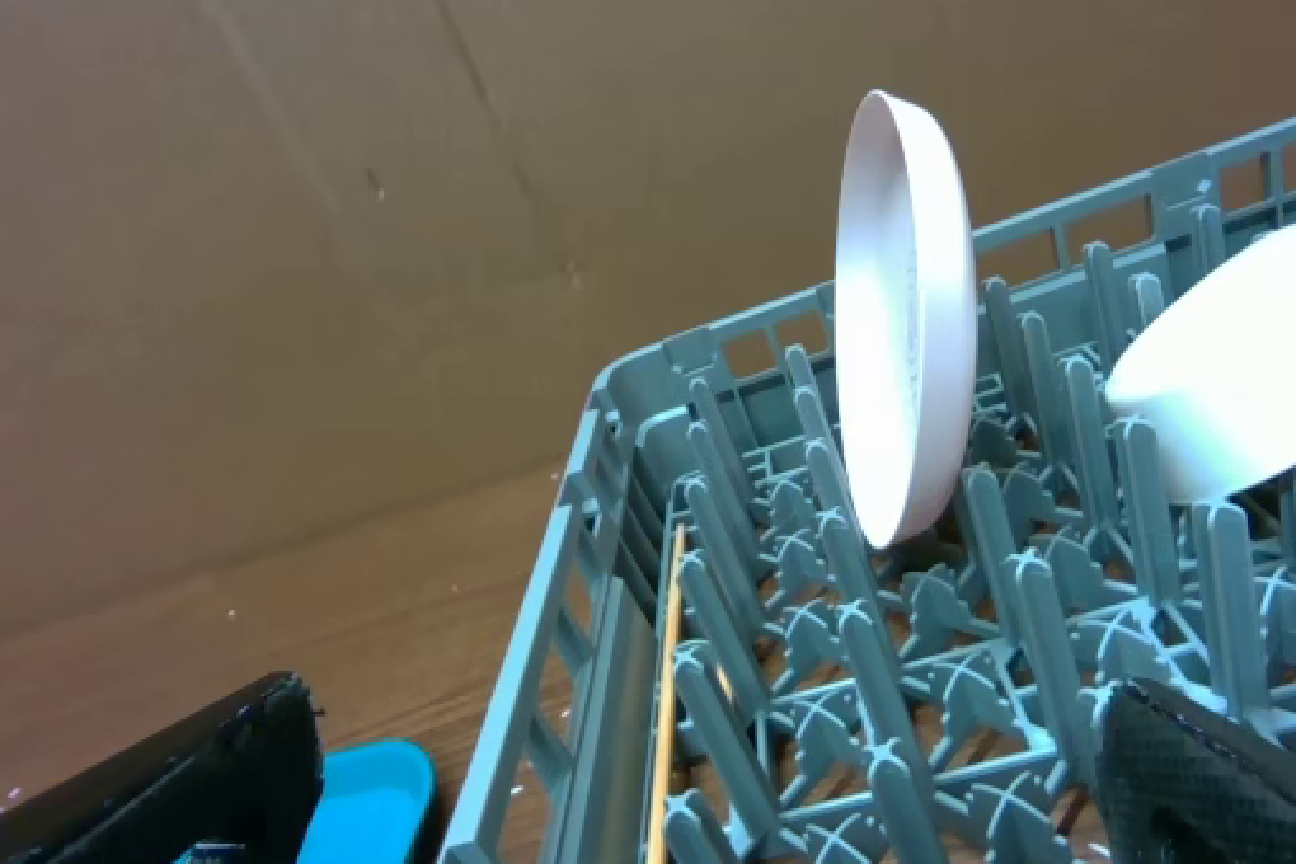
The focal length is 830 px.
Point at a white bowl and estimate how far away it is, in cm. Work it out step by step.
Position in the image: (913, 445)
Opposite edges: (905, 102), (905, 537)
Size in pixels = 537 − 102 = 435 px
Physical size ≈ 15.1 cm
Distance = focal length × physical size / size in pixels = 830 × 15.1 / 435 = 28.8 cm
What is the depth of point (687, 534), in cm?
45.3
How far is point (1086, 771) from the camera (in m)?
0.256
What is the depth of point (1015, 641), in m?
0.306
